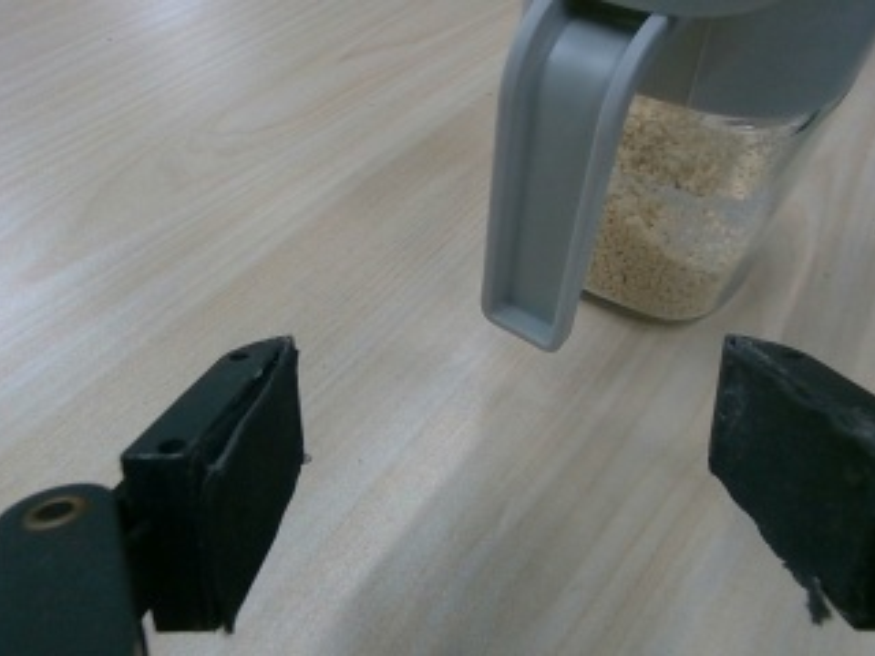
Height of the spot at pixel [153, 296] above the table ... 0 inches
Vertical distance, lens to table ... 5 inches
